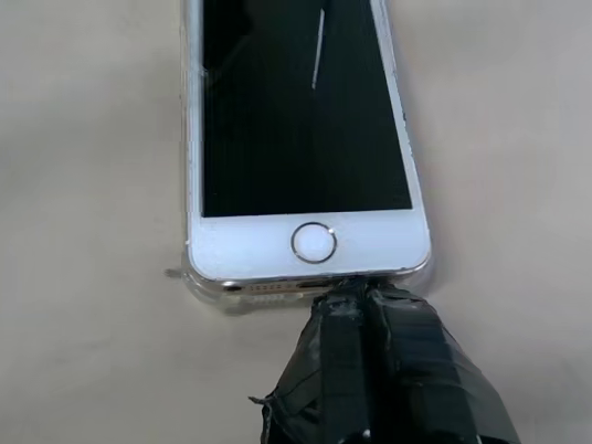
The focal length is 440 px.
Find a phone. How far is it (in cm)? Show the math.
Pixel: (304, 201)
Endpoints: (185, 148), (410, 146)
Size in the image = √((410 − 185)² + (148 − 146)²) = 225 px
Actual size ≈ 5.4 cm
Depth = focal length × actual size / size in the image = 440 × 5.4 / 225 = 10.6 cm
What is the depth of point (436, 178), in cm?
11.5
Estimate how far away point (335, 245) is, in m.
0.098
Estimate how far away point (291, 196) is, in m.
0.101
